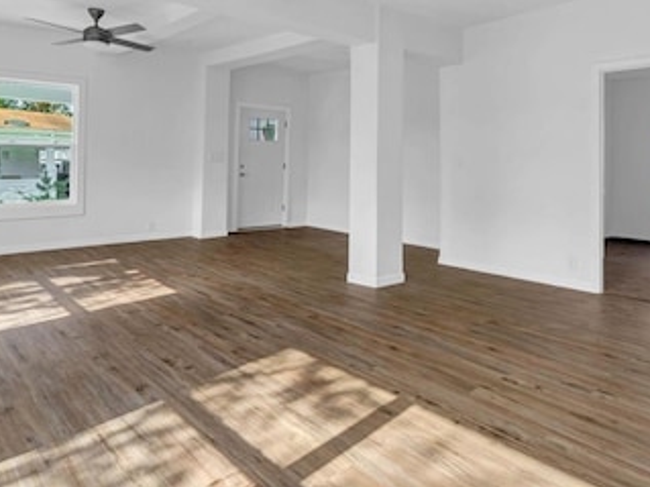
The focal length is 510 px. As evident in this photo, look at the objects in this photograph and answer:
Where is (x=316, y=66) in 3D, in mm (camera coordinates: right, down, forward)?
(-110, -2912, 7883)

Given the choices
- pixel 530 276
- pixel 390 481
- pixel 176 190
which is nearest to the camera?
pixel 390 481

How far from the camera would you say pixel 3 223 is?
6198mm

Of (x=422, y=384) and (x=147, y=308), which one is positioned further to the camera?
(x=147, y=308)

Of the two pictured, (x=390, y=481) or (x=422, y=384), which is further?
(x=422, y=384)

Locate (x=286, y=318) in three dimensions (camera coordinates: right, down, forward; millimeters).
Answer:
(-277, 534, 3967)

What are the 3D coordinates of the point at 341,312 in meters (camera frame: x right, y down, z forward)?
(0.15, 0.51, 4.11)

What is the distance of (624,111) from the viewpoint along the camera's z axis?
7.91m

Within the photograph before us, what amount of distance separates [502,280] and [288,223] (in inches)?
180

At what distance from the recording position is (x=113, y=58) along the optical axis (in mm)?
6597

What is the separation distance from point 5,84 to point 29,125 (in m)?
0.54

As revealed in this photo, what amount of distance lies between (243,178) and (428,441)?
664 cm

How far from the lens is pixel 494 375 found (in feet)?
9.63

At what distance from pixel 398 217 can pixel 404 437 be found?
2.92 meters

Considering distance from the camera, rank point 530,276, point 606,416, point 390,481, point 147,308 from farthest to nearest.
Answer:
point 530,276, point 147,308, point 606,416, point 390,481

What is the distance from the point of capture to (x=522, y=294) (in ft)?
15.2

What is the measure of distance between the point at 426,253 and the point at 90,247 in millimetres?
4362

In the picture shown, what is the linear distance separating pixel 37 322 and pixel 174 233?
382cm

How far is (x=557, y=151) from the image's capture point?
4.72 meters

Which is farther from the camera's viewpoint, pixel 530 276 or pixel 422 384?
pixel 530 276

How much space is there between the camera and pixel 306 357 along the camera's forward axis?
3223mm

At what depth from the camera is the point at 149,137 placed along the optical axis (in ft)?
23.3

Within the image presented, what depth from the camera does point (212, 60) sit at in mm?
6870
